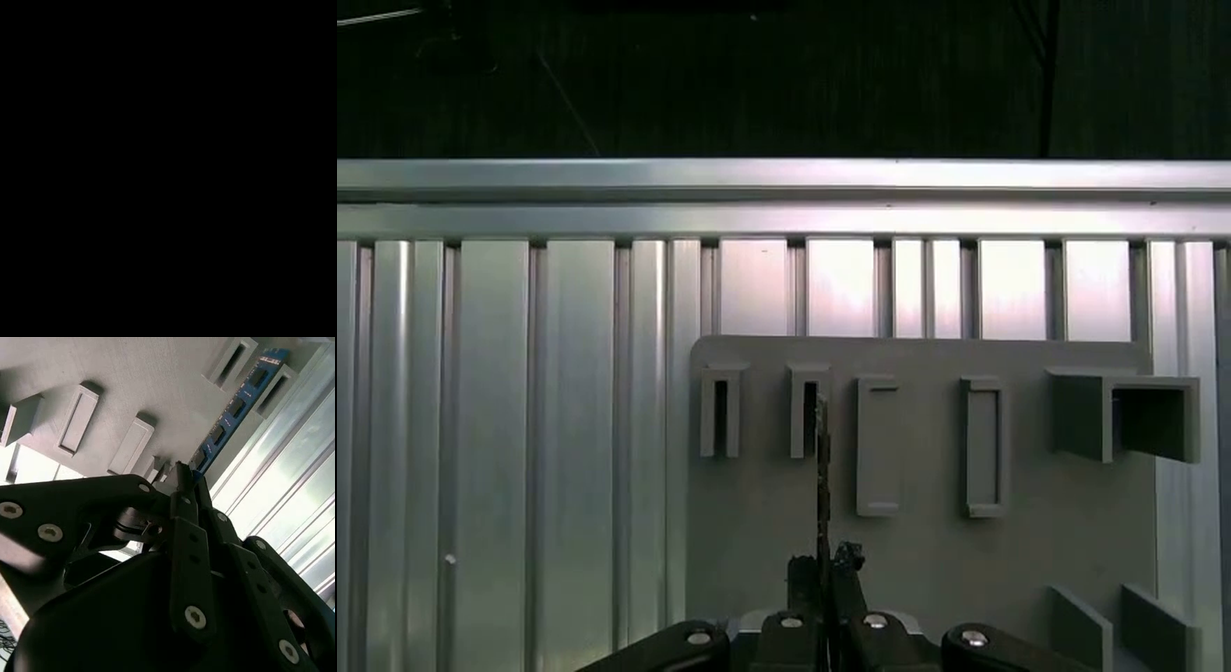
Query: Estimate the true distance between the spot at pixel (1156, 256) and the matt grey plastic fixture plate located at (926, 560). (in inches)
Result: 6.8 inches.
Query: If you stretched a string from the spot at pixel (871, 576) straight to the spot at pixel (854, 76), how long would it be, in inches?
Result: 39.6 inches.
Query: Is the gap between the camera and the matt grey plastic fixture plate located at (926, 560) smaller than 5 inches? (yes/no)
Result: No.
Query: Give the 3D distance separating the spot at pixel (1076, 328) and the spot at pixel (967, 445). (in inches)
Result: 3.0 inches.
Query: For this image, determine the depth of the spot at pixel (1156, 256). (in inches)
Result: 9.9 inches.
Query: If you measured straight from the spot at pixel (593, 501) to the spot at pixel (926, 487) with a ruler, what would you get, in inches?
Result: 5.8 inches.
Query: does the camera sit more than 6 inches from the spot at pixel (871, 576)
(yes/no)
Result: Yes.
Query: Are the camera and the spot at pixel (593, 501) separated by more than 8 inches? (yes/no)
Result: Yes.
